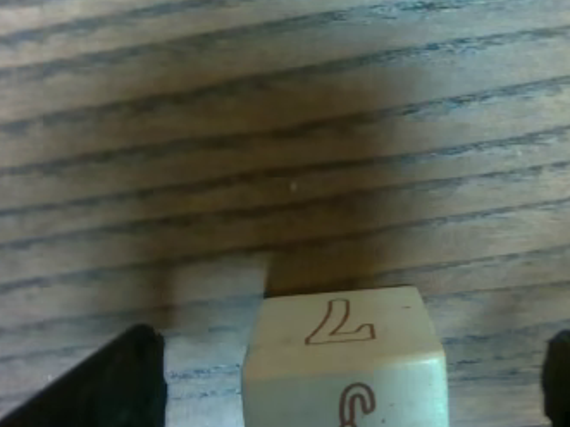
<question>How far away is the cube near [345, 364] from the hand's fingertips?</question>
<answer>I'd put it at 1.5 centimeters.</answer>
